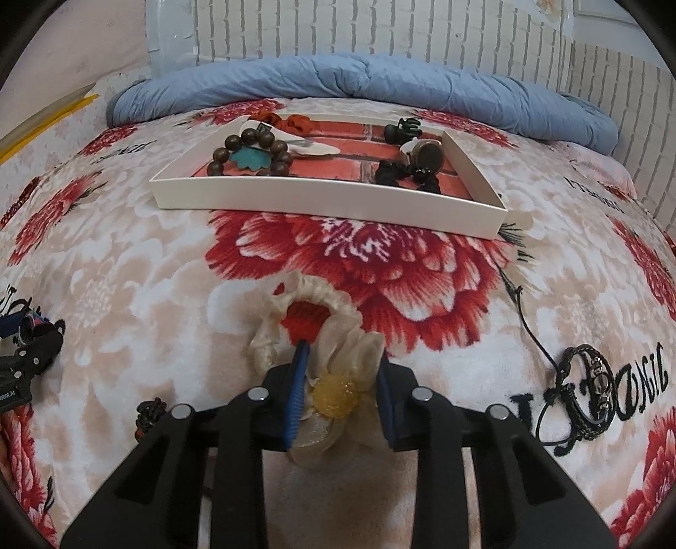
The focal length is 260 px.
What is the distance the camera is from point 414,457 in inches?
3.74

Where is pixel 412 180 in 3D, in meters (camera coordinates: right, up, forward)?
(0.080, 0.103, 0.259)

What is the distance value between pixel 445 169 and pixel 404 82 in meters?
0.48

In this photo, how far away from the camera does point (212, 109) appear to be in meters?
0.59

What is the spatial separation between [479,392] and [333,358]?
0.284 ft

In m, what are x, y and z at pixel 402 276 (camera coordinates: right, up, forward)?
(0.043, 0.000, 0.174)

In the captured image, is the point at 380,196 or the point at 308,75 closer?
the point at 380,196

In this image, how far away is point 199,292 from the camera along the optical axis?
15.4cm

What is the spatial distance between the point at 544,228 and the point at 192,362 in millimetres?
352

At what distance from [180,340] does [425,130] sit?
40.7 cm

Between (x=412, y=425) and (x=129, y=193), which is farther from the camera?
(x=129, y=193)

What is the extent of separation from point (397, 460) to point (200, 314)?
0.447 feet

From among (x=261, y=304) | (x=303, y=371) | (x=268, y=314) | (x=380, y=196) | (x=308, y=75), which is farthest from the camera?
(x=308, y=75)

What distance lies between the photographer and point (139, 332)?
12.9 centimetres

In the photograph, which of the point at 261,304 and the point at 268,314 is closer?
the point at 268,314

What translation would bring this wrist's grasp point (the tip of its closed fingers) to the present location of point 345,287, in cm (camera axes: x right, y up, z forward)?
(0.3, 3.0, 3.4)

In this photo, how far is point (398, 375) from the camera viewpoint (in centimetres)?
8.8

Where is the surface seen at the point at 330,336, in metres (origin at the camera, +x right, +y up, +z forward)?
(-0.003, -0.024, 0.103)

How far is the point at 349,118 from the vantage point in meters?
0.35

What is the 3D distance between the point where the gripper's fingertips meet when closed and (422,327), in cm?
5.2

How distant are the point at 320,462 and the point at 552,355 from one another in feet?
0.53

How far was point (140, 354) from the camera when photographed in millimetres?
119

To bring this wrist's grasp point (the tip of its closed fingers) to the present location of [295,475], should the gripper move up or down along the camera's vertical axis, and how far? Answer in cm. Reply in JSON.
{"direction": "down", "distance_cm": 5.1}

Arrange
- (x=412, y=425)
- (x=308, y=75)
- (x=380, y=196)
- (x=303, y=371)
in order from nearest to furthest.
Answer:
(x=412, y=425)
(x=303, y=371)
(x=380, y=196)
(x=308, y=75)

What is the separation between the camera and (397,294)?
6.37 inches

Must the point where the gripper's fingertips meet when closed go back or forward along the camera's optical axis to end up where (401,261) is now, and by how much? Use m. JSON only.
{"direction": "forward", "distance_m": 0.055}

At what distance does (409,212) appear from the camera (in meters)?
0.20
